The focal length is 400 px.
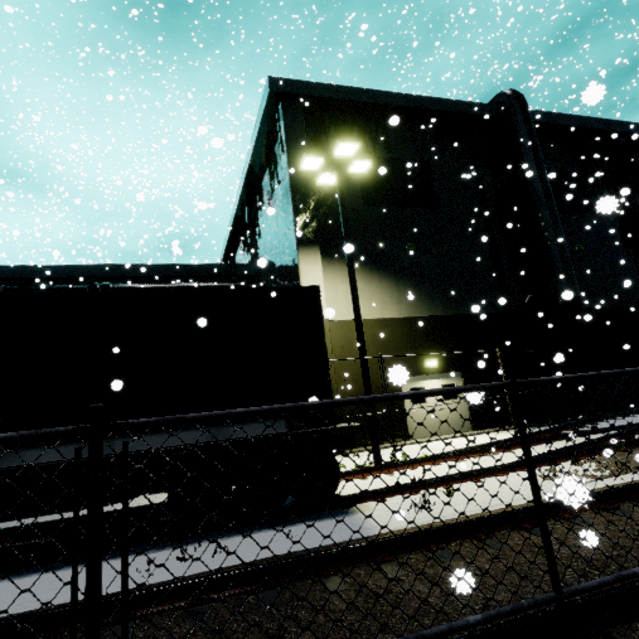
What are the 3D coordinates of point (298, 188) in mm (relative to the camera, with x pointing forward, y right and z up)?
(16756, -937, 5580)

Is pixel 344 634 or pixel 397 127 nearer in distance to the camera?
pixel 344 634

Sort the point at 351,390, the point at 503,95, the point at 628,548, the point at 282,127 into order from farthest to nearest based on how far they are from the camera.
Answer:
the point at 503,95, the point at 282,127, the point at 351,390, the point at 628,548

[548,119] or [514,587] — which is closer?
[514,587]

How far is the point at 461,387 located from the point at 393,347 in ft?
49.9

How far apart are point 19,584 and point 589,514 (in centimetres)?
780

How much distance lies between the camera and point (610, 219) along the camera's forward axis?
23266 millimetres

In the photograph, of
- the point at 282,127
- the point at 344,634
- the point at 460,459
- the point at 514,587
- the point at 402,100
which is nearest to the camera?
the point at 344,634

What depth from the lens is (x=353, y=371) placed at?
53.8 feet

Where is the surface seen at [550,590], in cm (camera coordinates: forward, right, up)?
(414, 219, -257)

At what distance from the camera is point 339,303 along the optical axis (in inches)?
662

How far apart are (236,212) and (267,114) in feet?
32.8

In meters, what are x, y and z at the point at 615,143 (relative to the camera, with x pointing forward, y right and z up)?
(24.01, 17.03, 10.28)

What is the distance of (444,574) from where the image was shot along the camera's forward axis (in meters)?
4.65

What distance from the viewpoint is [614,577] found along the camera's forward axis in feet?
7.42

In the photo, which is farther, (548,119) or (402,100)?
(548,119)

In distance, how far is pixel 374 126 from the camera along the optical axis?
19.4 m

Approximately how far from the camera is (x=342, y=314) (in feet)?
54.9

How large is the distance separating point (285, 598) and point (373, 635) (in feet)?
3.73

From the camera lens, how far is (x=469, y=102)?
2038cm

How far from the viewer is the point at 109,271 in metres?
22.5

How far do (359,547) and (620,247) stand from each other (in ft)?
81.8

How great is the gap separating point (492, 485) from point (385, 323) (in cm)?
969
